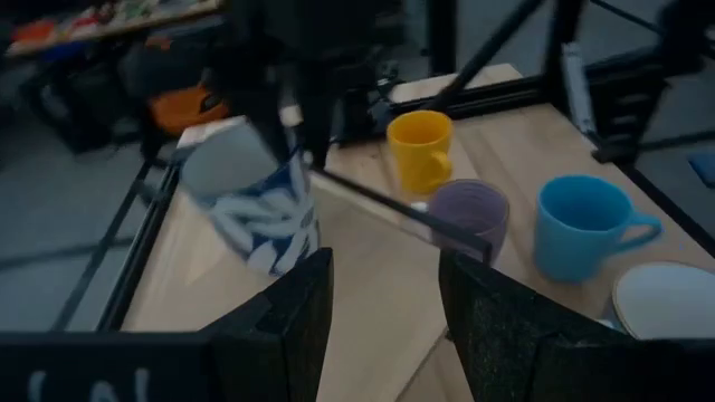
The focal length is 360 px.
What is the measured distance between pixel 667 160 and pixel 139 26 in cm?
311.6

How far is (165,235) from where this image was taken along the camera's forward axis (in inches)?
22.96

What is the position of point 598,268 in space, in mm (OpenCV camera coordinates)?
(269, 72, 405)

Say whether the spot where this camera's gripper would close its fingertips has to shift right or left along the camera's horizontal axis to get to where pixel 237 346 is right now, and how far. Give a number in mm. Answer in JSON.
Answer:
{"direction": "left", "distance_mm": 24}

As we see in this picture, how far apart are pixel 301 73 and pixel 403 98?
1.841 feet

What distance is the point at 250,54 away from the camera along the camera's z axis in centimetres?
20.8

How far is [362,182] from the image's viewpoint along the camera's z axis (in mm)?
598

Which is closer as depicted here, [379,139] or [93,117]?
[379,139]

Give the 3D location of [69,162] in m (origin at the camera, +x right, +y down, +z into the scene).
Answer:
(-2.116, -0.307, 2.610)

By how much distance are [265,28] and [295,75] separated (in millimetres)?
49

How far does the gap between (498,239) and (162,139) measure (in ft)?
9.049

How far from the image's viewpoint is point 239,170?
0.837ft

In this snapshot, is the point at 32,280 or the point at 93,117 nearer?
the point at 32,280

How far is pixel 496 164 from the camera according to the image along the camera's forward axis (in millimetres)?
582

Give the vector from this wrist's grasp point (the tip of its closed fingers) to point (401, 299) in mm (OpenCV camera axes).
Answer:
(21, 52, 162)

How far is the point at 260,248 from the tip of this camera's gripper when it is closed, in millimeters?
142

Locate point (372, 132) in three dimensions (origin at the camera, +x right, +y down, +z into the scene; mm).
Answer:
(23, -134, 670)

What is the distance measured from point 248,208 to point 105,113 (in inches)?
116.50

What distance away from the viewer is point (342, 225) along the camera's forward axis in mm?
336

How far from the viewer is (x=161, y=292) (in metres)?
0.499

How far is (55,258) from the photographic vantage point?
74.71 inches

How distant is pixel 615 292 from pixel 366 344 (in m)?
0.202

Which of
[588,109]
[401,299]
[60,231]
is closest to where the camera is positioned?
[401,299]

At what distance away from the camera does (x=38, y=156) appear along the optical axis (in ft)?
9.017

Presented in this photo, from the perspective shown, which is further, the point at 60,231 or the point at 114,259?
the point at 60,231

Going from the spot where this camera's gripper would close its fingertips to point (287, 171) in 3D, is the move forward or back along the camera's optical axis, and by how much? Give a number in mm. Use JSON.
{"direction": "forward", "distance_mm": 111}

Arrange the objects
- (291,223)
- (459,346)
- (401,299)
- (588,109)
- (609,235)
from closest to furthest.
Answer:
(459,346) → (291,223) → (401,299) → (609,235) → (588,109)
